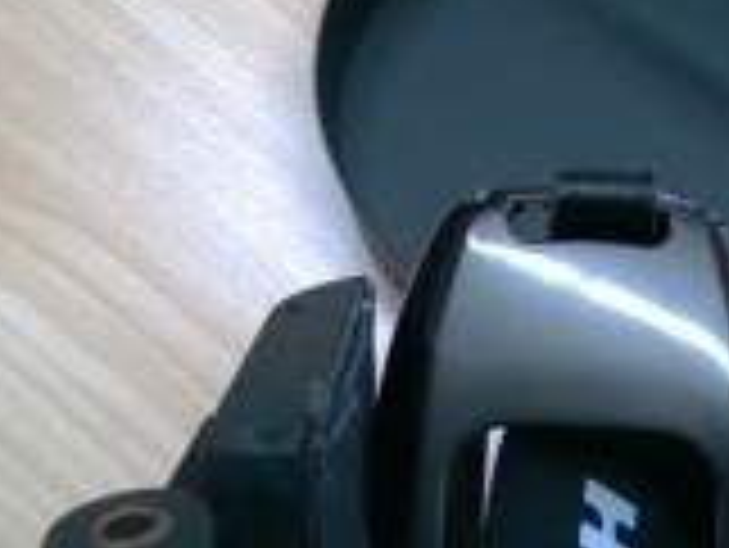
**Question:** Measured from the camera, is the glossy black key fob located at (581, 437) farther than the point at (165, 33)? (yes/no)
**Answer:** No

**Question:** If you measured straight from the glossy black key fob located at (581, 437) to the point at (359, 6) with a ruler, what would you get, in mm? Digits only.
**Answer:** 203

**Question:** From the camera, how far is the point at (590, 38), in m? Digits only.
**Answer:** 0.265

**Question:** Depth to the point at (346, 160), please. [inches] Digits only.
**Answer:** 10.3

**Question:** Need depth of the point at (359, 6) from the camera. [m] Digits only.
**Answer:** 0.266

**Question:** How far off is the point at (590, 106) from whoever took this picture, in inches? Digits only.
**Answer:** 10.1

